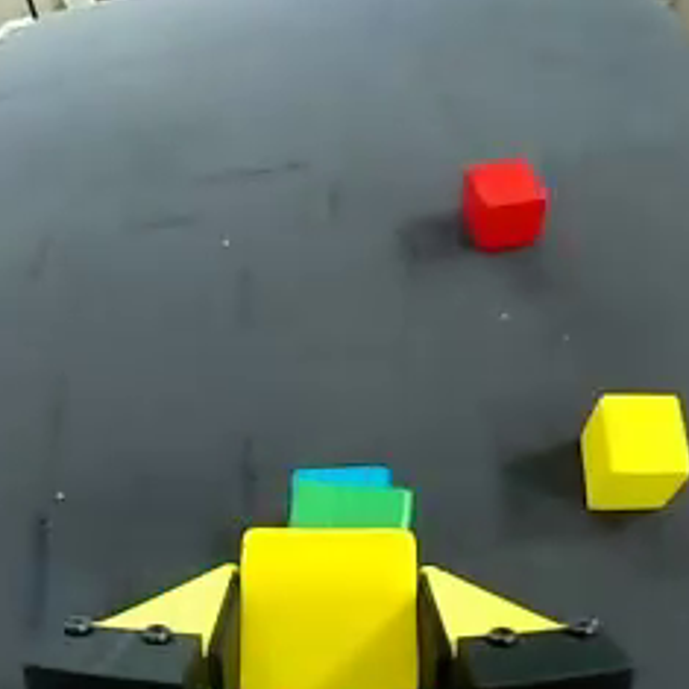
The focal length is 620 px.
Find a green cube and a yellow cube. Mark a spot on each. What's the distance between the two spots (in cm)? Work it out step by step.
Green cube: pixel (321, 505), depth ≈ 15.2 cm
Yellow cube: pixel (329, 593), depth ≈ 9.8 cm
Gap across the image ≈ 0.2 cm
Depth gap = 15.2 - 9.8 = 5.4 cm
Straight-line distance = √(gap across the image² + depth gap²) = √(0.2² + 5.4²) = 5.4 cm
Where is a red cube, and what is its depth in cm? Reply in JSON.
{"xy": [505, 197], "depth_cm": 26.2}
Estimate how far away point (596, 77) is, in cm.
37.9
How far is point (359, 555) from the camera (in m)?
0.10
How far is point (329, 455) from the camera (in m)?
0.23
